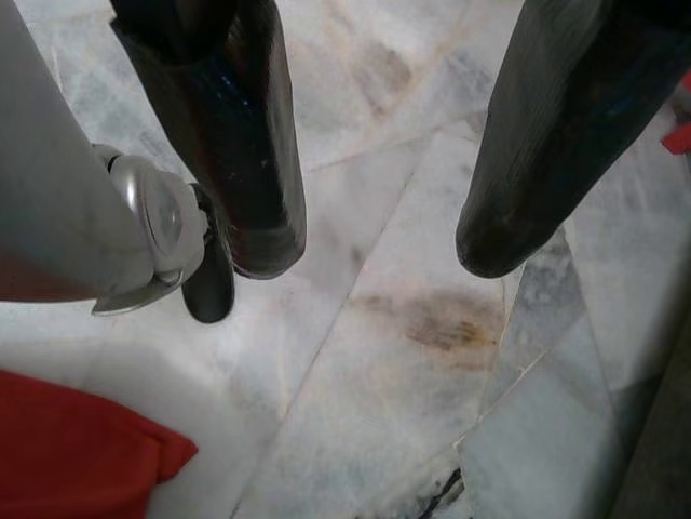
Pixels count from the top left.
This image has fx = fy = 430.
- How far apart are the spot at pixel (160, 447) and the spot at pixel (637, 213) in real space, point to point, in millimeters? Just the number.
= 840
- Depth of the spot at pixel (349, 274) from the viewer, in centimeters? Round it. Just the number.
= 63
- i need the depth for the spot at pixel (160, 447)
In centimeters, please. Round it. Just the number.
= 54
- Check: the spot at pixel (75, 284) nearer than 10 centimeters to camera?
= no
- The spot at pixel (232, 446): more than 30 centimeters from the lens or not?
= yes
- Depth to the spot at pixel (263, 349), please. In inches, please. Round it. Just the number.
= 24
